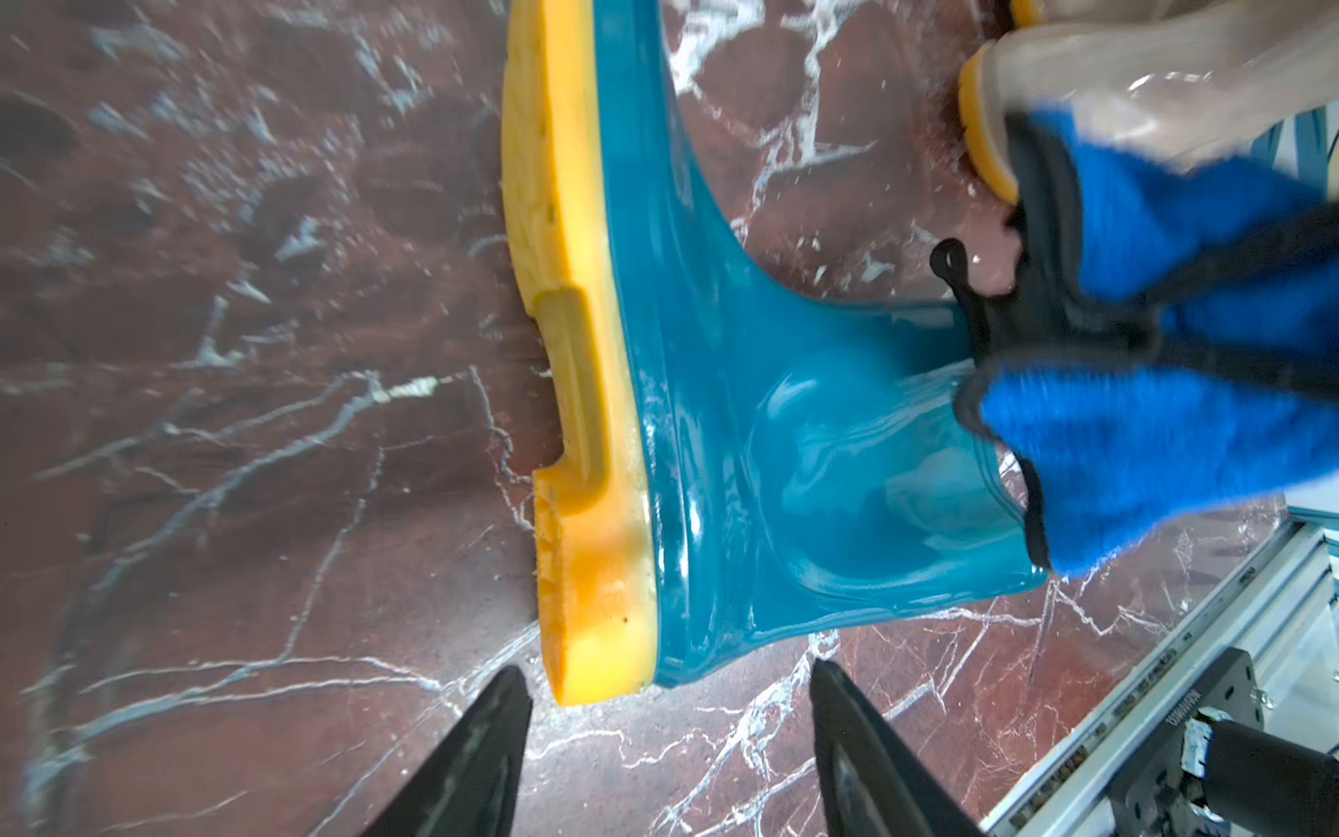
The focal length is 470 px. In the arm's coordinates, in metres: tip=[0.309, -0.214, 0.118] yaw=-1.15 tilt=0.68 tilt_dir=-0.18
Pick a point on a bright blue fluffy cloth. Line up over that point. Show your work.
Bright blue fluffy cloth: at (1160, 402)
Going straight down, the gripper lands at: (609, 619)
Error right in the image ≈ 0.151 m
Error up in the image ≈ 0.056 m
Image right, in the arm's axes = (cos(yaw), sin(yaw)) = (cos(-1.15), sin(-1.15)) = (0.408, -0.913)
Image up, in the arm's axes = (-sin(yaw), cos(yaw)) = (0.913, 0.408)
Move = error right × image right + error up × image up = 0.151 × (0.408, -0.913) + 0.056 × (0.913, 0.408) = (0.113, -0.115) m
New position = tip + move = (0.309, -0.214) + (0.113, -0.115) = (0.422, -0.329) m
Length of the move = √(0.113² + (-0.115)²) = 0.161 m
Lined up already (within 0.02 m)? 0.161 ≥ 0.02, so no
